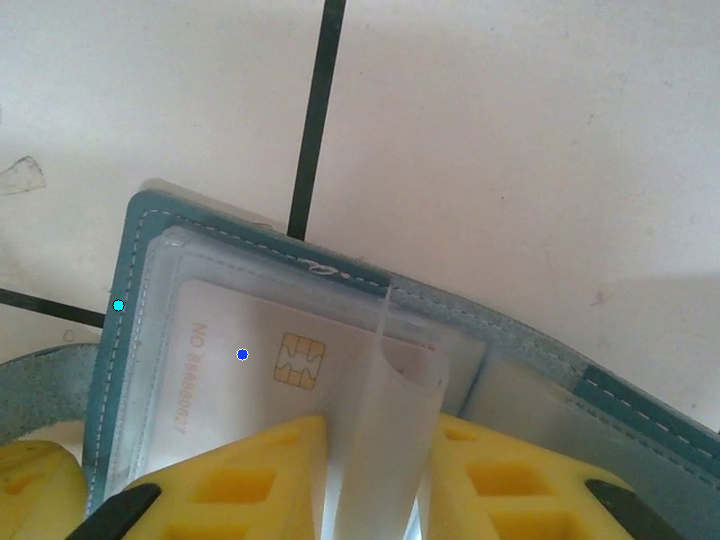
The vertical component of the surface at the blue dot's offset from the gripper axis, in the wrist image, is 1.7 cm up.
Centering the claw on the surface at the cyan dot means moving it 5.5 cm to the left and 2.3 cm up.
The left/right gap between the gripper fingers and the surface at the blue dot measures 2.6 cm to the left.
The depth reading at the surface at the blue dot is 9.1 cm.
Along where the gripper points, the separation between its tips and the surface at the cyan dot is 1.6 cm.
